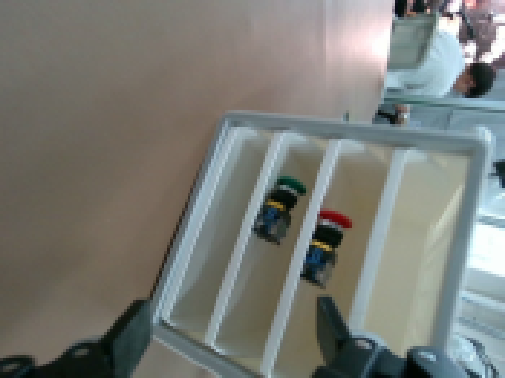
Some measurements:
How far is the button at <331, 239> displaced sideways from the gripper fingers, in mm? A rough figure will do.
right by 87

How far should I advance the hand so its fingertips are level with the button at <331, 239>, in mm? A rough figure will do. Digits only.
145

